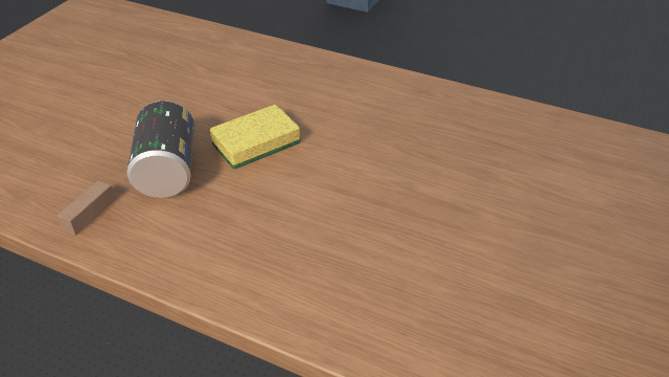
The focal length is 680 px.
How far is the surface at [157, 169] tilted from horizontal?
approximately 90 deg
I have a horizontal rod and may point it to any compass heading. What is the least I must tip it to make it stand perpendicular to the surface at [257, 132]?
approximately 90 deg
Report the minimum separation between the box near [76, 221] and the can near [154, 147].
approximately 2 cm
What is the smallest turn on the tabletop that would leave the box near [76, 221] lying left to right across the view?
approximately 63 deg
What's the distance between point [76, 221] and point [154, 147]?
approximately 12 cm
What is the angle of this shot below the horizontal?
approximately 42 deg
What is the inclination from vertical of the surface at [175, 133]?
approximately 55 deg
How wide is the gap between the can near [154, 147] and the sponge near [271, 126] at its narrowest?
approximately 2 cm
